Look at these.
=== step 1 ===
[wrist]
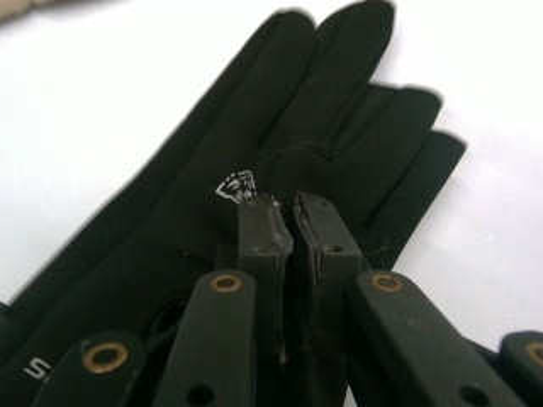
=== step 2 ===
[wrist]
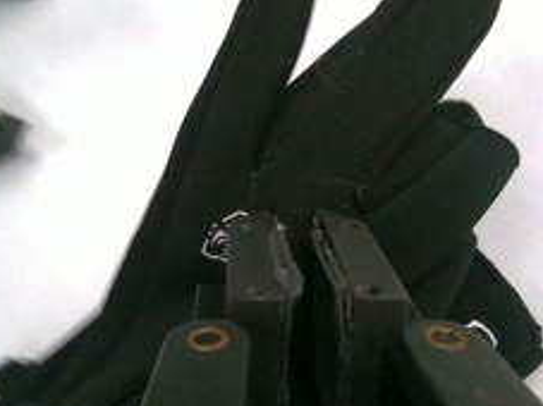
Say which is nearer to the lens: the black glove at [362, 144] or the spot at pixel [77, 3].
the black glove at [362, 144]
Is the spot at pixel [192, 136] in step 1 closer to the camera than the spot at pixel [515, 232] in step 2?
yes
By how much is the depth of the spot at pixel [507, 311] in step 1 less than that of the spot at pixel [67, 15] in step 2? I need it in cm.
12.5 cm
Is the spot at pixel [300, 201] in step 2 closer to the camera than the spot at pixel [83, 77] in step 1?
yes
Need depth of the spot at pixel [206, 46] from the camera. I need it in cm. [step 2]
22.4 cm
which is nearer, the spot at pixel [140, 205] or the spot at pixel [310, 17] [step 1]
the spot at pixel [140, 205]
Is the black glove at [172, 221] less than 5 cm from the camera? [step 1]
no
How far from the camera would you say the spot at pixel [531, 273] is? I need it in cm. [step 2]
16.2 cm
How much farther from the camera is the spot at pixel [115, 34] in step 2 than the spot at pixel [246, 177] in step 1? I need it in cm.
10.6 cm
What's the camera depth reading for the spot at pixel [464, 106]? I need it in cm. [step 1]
14.8 cm
